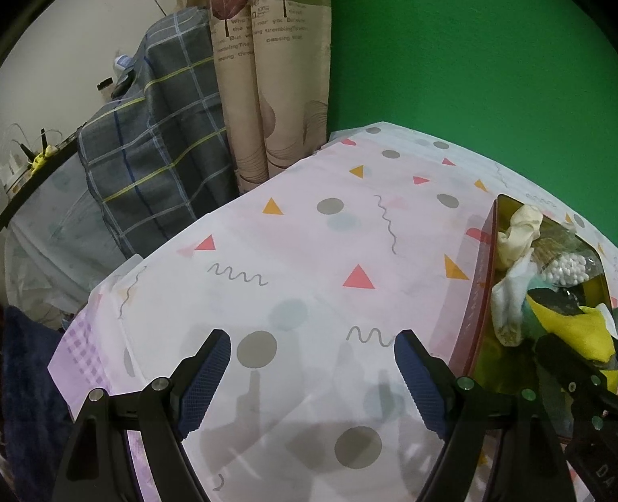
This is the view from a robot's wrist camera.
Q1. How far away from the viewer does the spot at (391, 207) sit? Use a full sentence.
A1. From where the picture was taken, the spot at (391, 207) is about 275 mm away.

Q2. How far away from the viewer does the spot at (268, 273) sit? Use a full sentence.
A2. From where the picture was taken, the spot at (268, 273) is about 228 mm away.

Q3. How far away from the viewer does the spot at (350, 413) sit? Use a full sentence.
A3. From where the picture was taken, the spot at (350, 413) is about 140 mm away.

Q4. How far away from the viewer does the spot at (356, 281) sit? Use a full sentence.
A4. From where the picture was taken, the spot at (356, 281) is about 212 mm away.

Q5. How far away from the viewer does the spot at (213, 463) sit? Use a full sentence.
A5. From where the picture was taken, the spot at (213, 463) is about 117 mm away.

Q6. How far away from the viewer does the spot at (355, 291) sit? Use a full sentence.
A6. From where the picture was taken, the spot at (355, 291) is about 206 mm away.

